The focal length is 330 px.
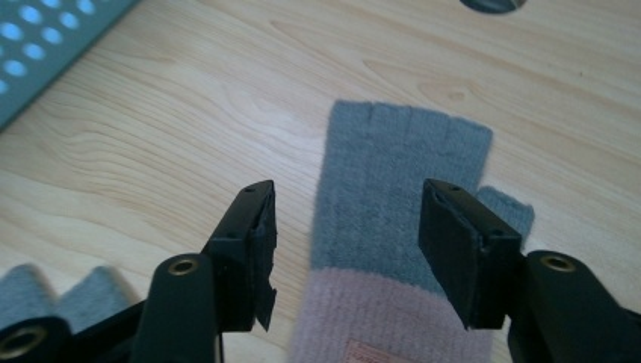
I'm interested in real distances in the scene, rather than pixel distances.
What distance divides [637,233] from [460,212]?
14.5cm

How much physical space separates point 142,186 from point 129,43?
117mm

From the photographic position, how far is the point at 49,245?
17.8 cm

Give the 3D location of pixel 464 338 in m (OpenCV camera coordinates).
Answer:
(0.065, 0.071, 0.148)

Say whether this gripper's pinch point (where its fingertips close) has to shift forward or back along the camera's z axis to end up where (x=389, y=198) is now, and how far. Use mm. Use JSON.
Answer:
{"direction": "forward", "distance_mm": 61}

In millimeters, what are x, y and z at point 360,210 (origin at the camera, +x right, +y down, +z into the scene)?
(21, 16, 173)

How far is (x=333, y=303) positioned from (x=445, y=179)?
0.087 metres

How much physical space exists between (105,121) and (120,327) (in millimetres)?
188

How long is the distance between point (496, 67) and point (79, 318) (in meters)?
0.269

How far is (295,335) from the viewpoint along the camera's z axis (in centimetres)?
15.3

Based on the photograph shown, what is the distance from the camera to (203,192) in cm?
18.4

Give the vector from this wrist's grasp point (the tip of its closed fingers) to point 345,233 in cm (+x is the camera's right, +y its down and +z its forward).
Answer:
(0.4, 2.0, 5.7)

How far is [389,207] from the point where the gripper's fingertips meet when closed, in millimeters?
66

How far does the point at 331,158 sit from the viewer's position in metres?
0.186

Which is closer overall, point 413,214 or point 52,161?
point 413,214

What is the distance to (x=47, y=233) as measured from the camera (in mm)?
181

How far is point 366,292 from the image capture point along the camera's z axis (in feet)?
0.518

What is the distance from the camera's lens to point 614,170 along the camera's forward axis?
17.2 centimetres

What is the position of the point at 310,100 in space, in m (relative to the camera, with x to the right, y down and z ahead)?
(-0.006, -0.050, 0.203)

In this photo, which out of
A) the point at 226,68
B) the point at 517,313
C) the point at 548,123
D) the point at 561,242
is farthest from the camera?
the point at 226,68

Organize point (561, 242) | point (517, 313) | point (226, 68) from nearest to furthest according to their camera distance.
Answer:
point (517, 313)
point (561, 242)
point (226, 68)

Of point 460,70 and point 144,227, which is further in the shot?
point 460,70

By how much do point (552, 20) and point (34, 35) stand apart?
0.329 metres

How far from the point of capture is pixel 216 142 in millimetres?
196

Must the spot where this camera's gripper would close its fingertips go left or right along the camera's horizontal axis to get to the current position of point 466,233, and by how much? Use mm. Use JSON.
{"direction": "right", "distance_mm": 25}

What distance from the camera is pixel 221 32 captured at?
0.757 feet

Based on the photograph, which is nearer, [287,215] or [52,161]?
[287,215]
